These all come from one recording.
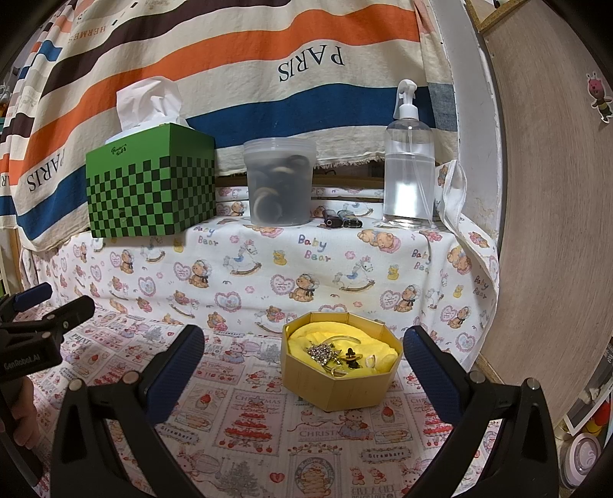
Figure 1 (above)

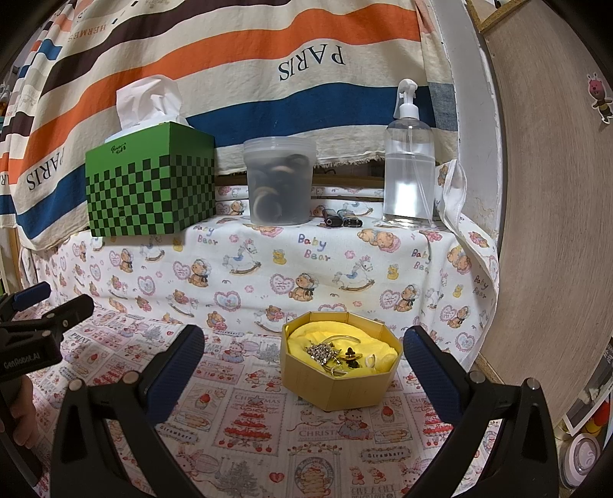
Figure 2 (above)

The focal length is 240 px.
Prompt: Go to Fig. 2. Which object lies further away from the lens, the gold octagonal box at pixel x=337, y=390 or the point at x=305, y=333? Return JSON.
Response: {"value": "point at x=305, y=333"}

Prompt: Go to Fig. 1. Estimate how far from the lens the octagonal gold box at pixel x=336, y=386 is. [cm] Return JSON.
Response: {"value_cm": 16.1}

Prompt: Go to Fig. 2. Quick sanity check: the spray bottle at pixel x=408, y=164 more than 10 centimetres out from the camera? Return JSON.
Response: {"value": true}

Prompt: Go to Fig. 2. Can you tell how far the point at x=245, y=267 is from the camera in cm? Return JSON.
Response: {"value_cm": 26.9}

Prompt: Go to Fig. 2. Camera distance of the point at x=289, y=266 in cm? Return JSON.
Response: {"value_cm": 26.3}

